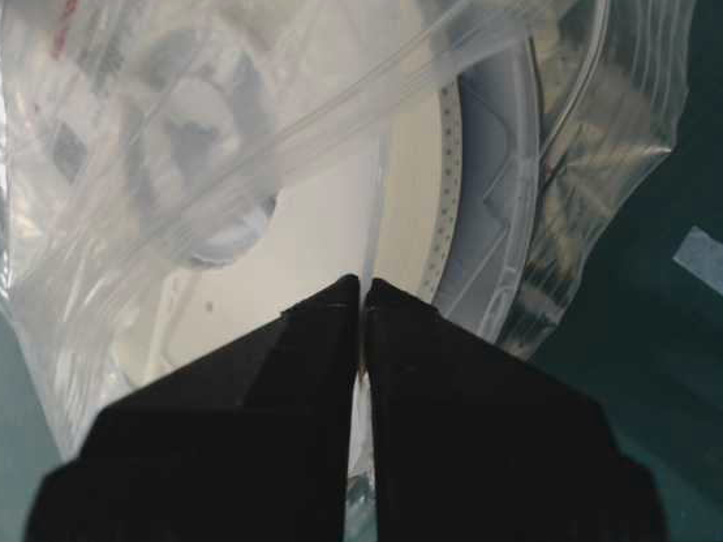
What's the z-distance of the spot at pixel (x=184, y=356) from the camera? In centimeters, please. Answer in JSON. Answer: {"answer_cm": 22.3}
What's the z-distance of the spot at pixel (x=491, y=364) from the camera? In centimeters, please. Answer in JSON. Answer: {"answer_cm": 10.1}
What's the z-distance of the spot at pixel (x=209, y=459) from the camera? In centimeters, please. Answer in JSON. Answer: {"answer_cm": 8.0}
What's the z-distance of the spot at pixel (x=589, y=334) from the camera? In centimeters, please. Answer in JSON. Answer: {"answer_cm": 16.3}
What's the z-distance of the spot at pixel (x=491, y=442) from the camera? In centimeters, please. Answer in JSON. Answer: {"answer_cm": 8.0}
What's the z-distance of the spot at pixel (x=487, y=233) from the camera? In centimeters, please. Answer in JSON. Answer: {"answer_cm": 16.6}
